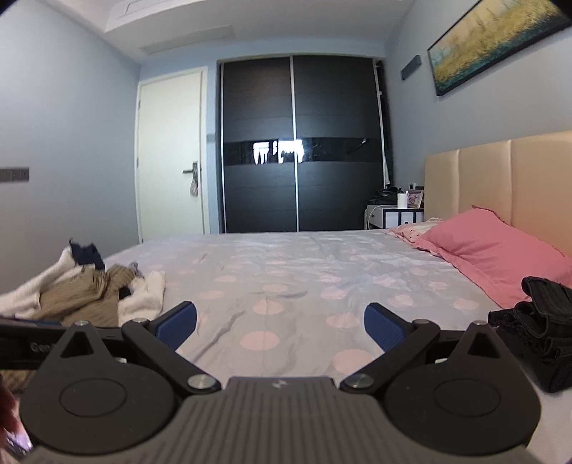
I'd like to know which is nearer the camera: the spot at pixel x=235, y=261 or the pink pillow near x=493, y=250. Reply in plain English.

Of the spot at pixel x=235, y=261 and the pink pillow near x=493, y=250, the lower depth value goes to the pink pillow near x=493, y=250.

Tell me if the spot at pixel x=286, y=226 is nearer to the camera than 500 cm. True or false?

True.

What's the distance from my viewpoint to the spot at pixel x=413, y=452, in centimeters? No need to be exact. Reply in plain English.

The distance between the lens and the spot at pixel x=413, y=452 is 3 cm.

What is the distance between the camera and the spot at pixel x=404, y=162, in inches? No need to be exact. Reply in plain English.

The spot at pixel x=404, y=162 is at a depth of 90 in.

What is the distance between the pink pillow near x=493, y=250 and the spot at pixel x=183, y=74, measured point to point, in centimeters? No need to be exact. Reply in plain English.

The actual distance between the pink pillow near x=493, y=250 and the spot at pixel x=183, y=74 is close to 312 cm.

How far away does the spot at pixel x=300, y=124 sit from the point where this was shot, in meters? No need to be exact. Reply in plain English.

Seen from the camera, the spot at pixel x=300, y=124 lies at a depth of 2.55 m.

